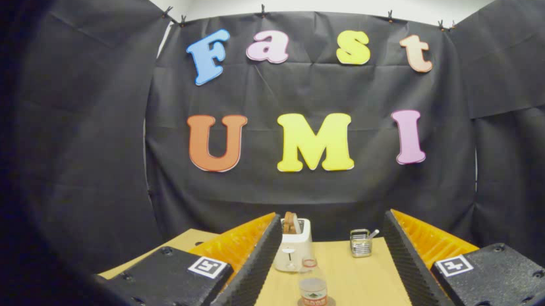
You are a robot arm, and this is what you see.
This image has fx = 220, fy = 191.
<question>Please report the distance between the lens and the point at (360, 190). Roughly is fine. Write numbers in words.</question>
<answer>ninety centimetres</answer>
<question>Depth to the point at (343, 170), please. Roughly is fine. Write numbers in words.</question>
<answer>ninety-two centimetres</answer>
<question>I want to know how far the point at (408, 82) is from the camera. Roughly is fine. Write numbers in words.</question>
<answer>ninety centimetres</answer>
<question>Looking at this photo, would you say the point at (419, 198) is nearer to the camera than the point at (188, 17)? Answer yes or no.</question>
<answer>yes</answer>
